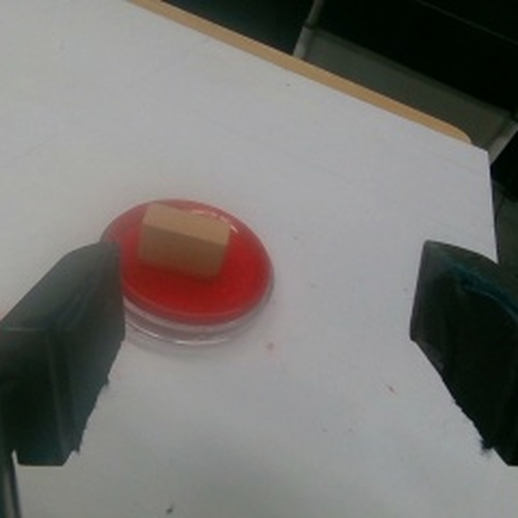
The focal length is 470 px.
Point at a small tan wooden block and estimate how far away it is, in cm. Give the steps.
Pixel: (184, 242)
Opposite edges: (140, 230), (225, 253)
Size in pixels = √((225 - 140)² + (253 - 230)²) = 88 px
Actual size ≈ 3.5 cm
Depth = focal length × actual size / size in pixels = 470 × 3.5 / 88 = 18.7 cm
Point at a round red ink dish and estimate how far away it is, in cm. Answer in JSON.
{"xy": [186, 309], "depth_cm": 18.8}
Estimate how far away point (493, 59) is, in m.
1.399
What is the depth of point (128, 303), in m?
0.189
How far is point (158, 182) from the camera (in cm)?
27.0
